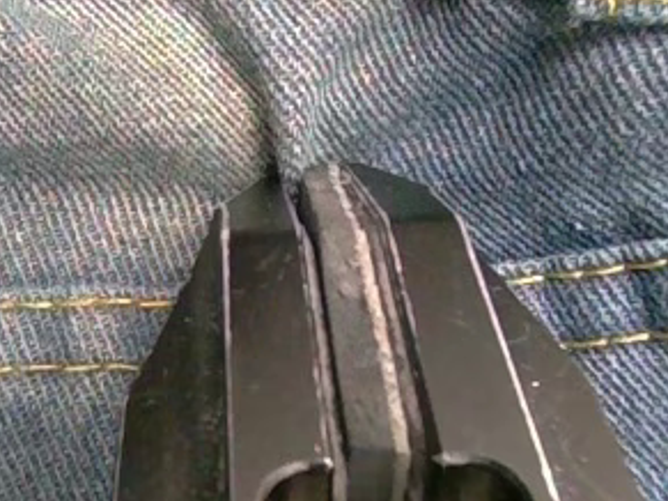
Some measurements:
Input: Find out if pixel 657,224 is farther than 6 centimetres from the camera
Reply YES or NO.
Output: YES.
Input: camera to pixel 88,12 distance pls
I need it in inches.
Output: 3.6 inches.
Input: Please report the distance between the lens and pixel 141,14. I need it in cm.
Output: 9.4 centimetres.
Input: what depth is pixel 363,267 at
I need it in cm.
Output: 7.6 centimetres.
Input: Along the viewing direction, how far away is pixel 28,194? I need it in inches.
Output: 3.7 inches.
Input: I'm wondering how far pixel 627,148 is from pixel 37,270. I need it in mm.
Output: 61 millimetres.
